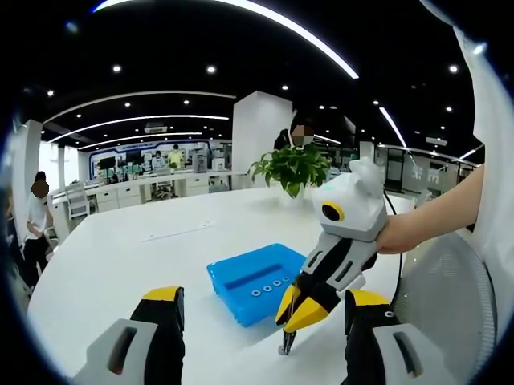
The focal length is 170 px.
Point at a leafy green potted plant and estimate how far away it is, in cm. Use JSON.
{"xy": [297, 168], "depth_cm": 72.5}
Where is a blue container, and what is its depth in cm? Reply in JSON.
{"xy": [250, 281], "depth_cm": 30.6}
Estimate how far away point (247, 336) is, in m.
0.19
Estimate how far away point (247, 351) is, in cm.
16.2
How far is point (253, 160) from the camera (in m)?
2.88
